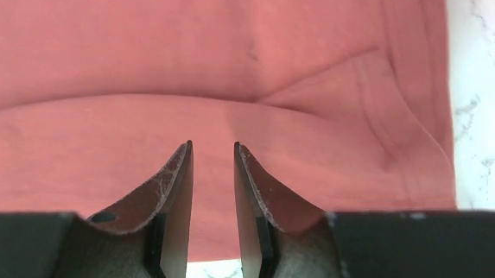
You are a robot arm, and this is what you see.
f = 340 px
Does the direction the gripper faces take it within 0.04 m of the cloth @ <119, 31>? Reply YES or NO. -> NO
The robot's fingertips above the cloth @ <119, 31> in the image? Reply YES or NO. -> NO
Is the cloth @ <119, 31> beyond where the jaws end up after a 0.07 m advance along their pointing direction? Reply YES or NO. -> YES
